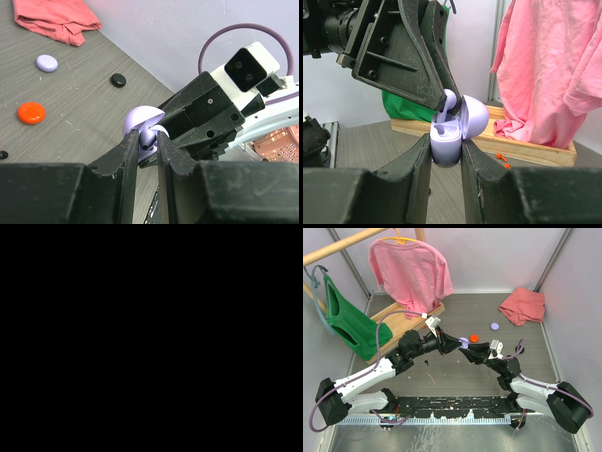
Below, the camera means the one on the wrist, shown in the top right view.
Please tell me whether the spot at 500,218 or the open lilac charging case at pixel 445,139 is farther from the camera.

It's the open lilac charging case at pixel 445,139.

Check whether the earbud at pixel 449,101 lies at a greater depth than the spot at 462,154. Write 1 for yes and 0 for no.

1

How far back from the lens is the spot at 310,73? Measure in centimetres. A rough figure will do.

Roughly 62 centimetres from the viewpoint.

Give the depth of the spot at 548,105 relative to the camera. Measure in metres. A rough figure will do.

It's roughly 0.46 metres from the lens.

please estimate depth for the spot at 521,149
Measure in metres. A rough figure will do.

I'd estimate 0.52 metres.

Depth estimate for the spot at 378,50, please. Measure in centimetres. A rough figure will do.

16 centimetres or so.

